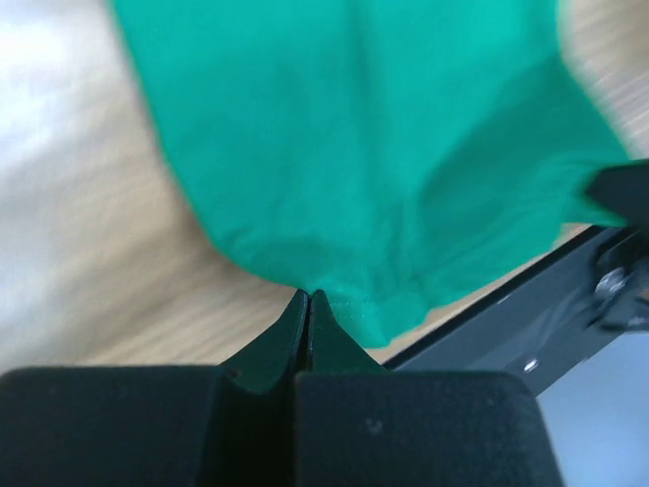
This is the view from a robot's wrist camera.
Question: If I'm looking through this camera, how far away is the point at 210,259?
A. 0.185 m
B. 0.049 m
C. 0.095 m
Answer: A

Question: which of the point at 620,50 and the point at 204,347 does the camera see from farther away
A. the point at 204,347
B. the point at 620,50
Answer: B

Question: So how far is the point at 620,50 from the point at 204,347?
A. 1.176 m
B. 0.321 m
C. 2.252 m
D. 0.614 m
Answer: B

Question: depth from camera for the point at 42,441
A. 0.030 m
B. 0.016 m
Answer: A

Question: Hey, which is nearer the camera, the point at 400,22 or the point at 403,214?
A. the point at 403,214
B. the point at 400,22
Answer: B

